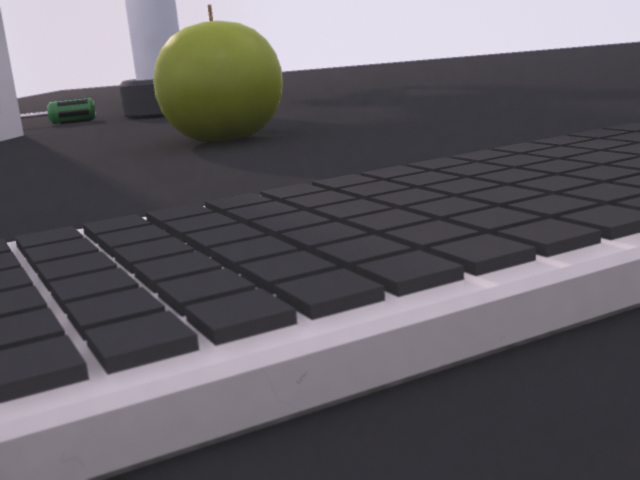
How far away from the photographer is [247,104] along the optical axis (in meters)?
0.495

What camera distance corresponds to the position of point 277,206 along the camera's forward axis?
0.773ft

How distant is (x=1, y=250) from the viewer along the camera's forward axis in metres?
0.213

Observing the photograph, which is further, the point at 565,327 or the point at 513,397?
the point at 565,327

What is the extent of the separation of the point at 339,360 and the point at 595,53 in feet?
3.495

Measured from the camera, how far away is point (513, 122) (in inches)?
19.46

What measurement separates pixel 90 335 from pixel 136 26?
64.7 centimetres

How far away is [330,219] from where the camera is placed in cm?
22.0

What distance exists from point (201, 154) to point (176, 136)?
0.112 meters

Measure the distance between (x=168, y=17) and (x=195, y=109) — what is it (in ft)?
0.947

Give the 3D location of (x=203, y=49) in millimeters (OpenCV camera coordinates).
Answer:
(-70, -115, 485)

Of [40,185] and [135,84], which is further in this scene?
[135,84]

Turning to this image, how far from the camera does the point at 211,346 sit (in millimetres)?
141

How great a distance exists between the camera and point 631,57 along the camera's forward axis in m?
0.960

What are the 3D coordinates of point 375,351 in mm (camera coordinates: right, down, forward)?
(10, 20, 146)

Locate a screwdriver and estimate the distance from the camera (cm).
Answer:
[68,111], 76.5 cm

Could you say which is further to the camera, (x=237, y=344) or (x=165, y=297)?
(x=165, y=297)

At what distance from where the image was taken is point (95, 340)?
0.461ft
